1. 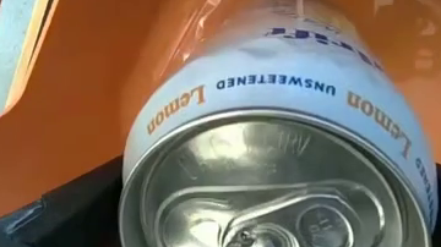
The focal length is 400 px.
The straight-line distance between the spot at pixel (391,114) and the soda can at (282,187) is 0.026 m.
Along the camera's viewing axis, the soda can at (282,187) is 0.077 m out.
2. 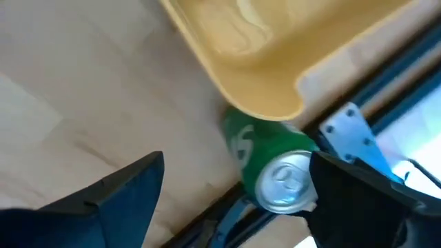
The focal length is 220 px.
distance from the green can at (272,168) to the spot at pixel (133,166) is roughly 0.107 m
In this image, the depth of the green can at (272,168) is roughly 0.163 m.
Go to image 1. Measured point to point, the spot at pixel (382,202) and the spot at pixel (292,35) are 0.039 m apart.
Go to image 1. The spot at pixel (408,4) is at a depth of 0.161 m.
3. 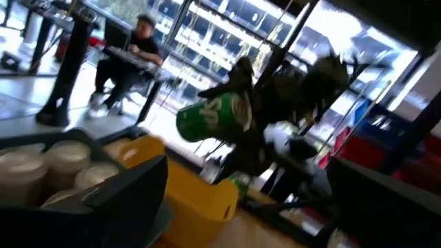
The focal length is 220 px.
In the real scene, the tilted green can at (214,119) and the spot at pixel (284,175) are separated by 0.800 m, point to point.
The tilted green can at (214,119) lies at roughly 0.310 m from the camera.
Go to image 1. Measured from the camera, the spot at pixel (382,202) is 0.075 m away.
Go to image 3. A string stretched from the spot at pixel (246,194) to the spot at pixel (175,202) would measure 0.389 m.
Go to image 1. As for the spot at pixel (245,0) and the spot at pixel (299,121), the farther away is the spot at pixel (245,0).
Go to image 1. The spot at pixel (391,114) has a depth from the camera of 0.077 m.
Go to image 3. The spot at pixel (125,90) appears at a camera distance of 2.696 m.
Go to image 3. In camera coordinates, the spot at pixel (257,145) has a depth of 0.347 m.
